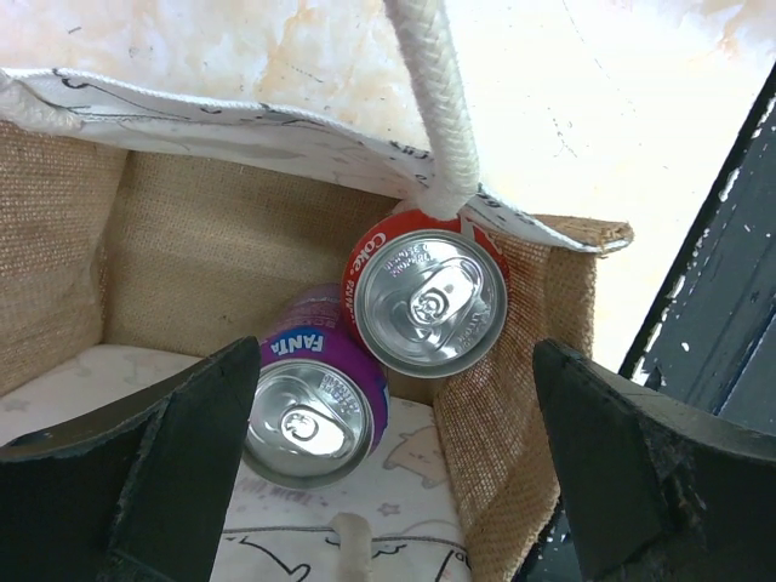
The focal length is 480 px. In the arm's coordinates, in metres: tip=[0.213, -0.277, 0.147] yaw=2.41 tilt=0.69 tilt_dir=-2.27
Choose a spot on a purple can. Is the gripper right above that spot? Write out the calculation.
Purple can: pixel (319, 415)
Going straight down, the gripper lands at: (399, 335)
Gap right in the picture ≈ -0.029 m
Gap up in the picture ≈ -0.030 m
Picture right, in the arm's axes = (cos(yaw), sin(yaw)) = (cos(2.41), sin(2.41)) = (-0.744, 0.668)
Picture up, in the arm's axes = (-sin(yaw), cos(yaw)) = (-0.668, -0.744)
Move = gap right × picture right + gap up × picture up = -0.029 × (-0.744, 0.668) + (-0.030) × (-0.668, -0.744) = (0.042, 0.003) m
Goal = tip + move = (0.213, -0.277) + (0.042, 0.003) = (0.255, -0.274) m
Length of the move = √(0.042² + 0.003²) = 0.042 m
Lined up (within 0.02 m)? 0.042 ≥ 0.02, so no
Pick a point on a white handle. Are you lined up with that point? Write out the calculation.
White handle: pixel (421, 24)
Going straight down, the gripper lands at: (399, 335)
Gap right in the picture ≈ 0.006 m
Gap up in the picture ≈ 0.075 m
Picture right, in the arm's axes = (cos(yaw), sin(yaw)) = (cos(2.41), sin(2.41)) = (-0.744, 0.668)
Picture up, in the arm's axes = (-sin(yaw), cos(yaw)) = (-0.668, -0.744)
Move = gap right × picture right + gap up × picture up = 0.006 × (-0.744, 0.668) + 0.075 × (-0.668, -0.744) = (-0.055, -0.052) m
Goal = tip + move = (0.213, -0.277) + (-0.055, -0.052) = (0.158, -0.329) m
Length of the move = √((-0.055)² + (-0.052)²) = 0.076 m
Lined up (within 0.02 m)? 0.076 ≥ 0.02, so no
